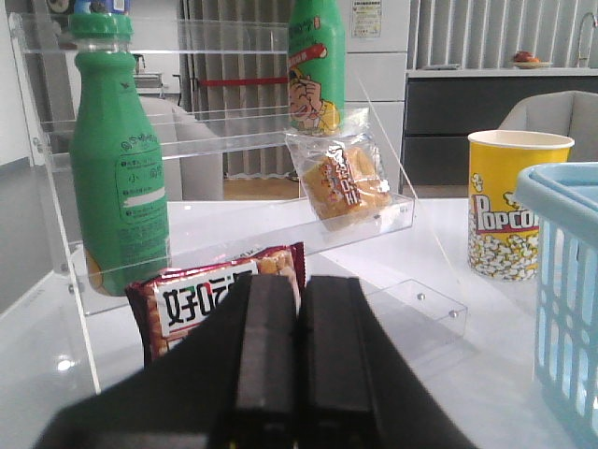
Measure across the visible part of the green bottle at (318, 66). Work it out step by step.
True size ≈ 6.4 cm
Edges: (287, 66), (345, 66)
Apparent size = 345 − 287 = 58 px
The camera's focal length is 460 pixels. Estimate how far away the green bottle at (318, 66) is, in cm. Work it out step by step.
Distance = focal length × true size / apparent size = 460 × 6.4 / 58 = 50.8 cm
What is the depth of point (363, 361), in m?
0.080
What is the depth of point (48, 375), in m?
0.426
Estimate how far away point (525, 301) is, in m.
0.542
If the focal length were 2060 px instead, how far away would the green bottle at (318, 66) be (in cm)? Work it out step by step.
Distance = focal length × true size / apparent size = 2060 × 6.4 / 58 = 227.3 cm
